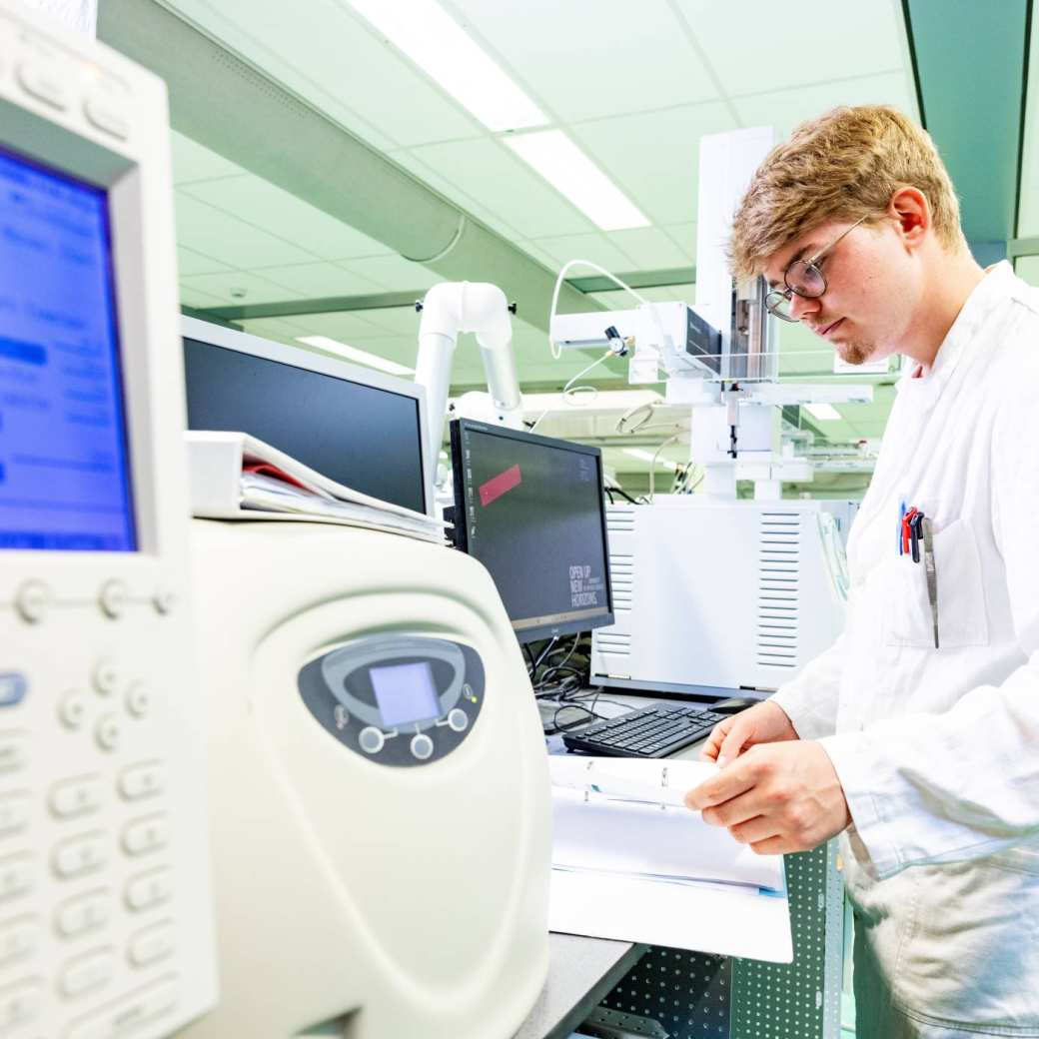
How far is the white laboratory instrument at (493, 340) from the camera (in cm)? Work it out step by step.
Edges: (421, 301), (437, 459)
True size ≈ 28.0 cm
Size in the image = √((437 − 421)² + (459 − 301)²) = 159 px
Focal length ≈ 920 px
Depth = focal length × true size / size in the image = 920 × 28.0 / 159 = 162.0 cm
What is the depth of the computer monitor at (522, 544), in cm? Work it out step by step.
Edges: (525, 430), (525, 644)
True size ≈ 36.4 cm
Size in the image = 644 − 430 = 214 px
Depth = focal length × true size / size in the image = 920 × 36.4 / 214 = 156.5 cm
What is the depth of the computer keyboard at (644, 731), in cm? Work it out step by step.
Edges: (564, 734), (709, 734)
True size ≈ 22.0 cm
Size in the image = 709 − 564 = 145 px
Depth = focal length × true size / size in the image = 920 × 22.0 / 145 = 139.6 cm
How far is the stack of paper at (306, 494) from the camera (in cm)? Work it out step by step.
Edges: (189, 494), (439, 522)
True size ≈ 15.0 cm
Size in the image = √((439 − 189)² + (522 − 494)²) = 252 px
Depth = focal length × true size / size in the image = 920 × 15.0 / 252 = 54.8 cm
